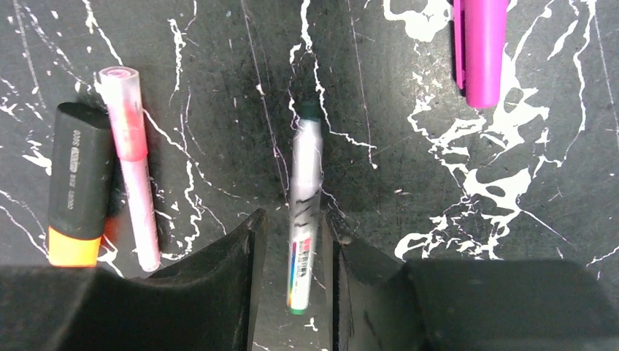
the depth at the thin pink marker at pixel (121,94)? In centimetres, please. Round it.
12 cm

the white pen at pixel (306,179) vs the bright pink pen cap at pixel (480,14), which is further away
the white pen

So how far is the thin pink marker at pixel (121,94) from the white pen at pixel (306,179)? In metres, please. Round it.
0.08 m

